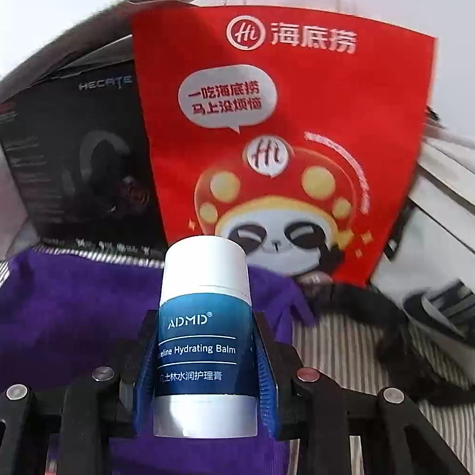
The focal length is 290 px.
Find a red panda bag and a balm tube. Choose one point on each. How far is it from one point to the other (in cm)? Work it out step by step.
Red panda bag: pixel (284, 121), depth ≈ 19.9 cm
Balm tube: pixel (206, 377), depth ≈ 8.1 cm
Offset in the image plane ≈ 14.6 cm
Depth offset = 19.9 - 8.1 = 11.8 cm
Distance = √(offset in the image plane² + depth offset²) = √(14.6² + 11.8²) = 18.8 cm
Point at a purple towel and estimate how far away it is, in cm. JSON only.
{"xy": [54, 321], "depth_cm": 29.1}
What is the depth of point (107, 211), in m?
0.318
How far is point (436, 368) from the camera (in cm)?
21.2
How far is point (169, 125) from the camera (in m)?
0.220
